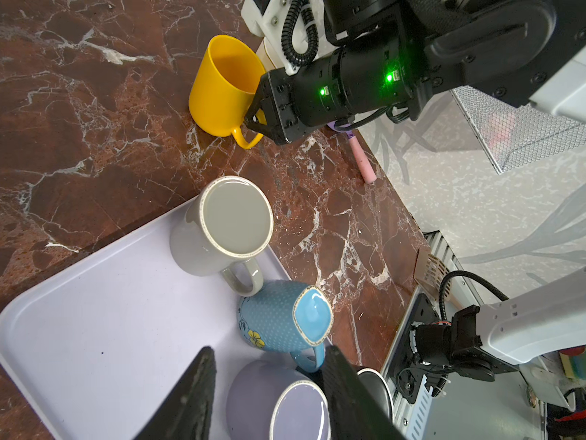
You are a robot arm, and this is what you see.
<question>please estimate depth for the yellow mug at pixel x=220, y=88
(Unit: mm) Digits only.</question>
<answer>288</answer>
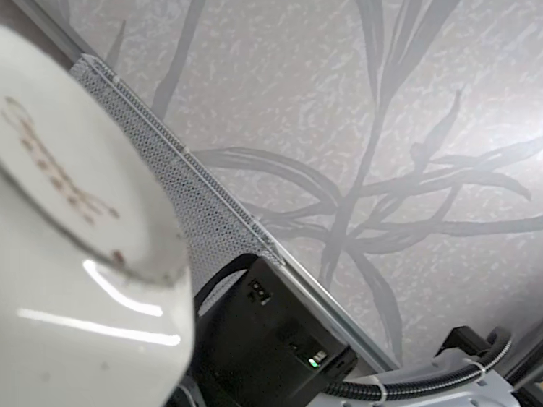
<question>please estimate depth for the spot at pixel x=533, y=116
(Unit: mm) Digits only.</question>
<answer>819</answer>
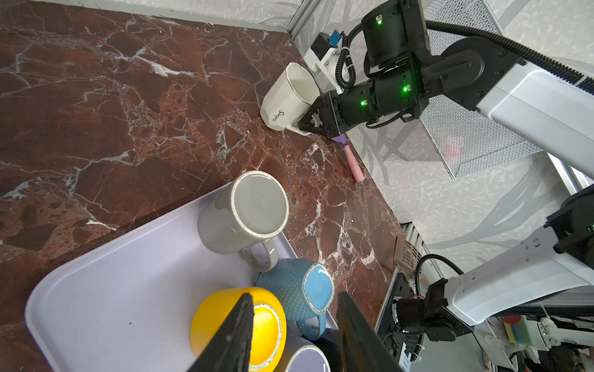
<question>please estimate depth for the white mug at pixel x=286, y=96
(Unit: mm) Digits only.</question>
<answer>370</answer>
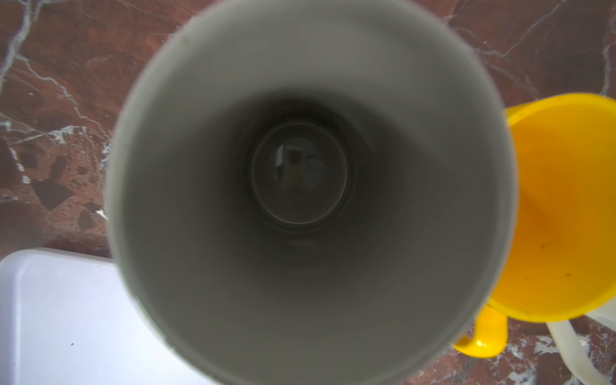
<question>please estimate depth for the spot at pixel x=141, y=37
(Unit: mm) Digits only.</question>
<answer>162</answer>
